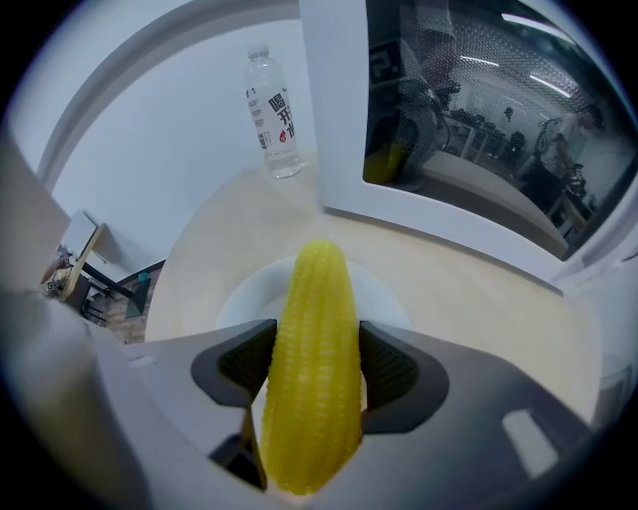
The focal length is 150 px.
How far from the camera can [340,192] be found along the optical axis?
156 mm

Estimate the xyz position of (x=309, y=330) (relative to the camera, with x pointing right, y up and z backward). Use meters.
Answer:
(-0.005, -0.045, -0.079)

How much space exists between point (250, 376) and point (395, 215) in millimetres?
175

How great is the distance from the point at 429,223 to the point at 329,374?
156 millimetres

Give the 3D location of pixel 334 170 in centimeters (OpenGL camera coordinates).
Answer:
(1.5, 8.0, -13.9)

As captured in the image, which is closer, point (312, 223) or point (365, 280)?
point (365, 280)

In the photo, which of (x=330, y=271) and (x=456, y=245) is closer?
(x=330, y=271)

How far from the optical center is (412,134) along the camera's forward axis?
8.6 centimetres

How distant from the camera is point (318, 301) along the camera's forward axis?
87 millimetres

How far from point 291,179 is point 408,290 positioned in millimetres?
255

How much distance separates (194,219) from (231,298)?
21.1 centimetres

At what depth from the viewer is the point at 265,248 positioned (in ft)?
0.56

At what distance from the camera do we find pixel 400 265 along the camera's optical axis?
14.1 centimetres

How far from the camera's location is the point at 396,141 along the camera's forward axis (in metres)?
0.10

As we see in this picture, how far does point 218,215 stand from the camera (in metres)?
0.22

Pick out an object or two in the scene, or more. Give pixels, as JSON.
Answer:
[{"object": "microwave door", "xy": [479, 109]}]

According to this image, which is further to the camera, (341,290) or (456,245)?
(456,245)

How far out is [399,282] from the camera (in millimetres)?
132
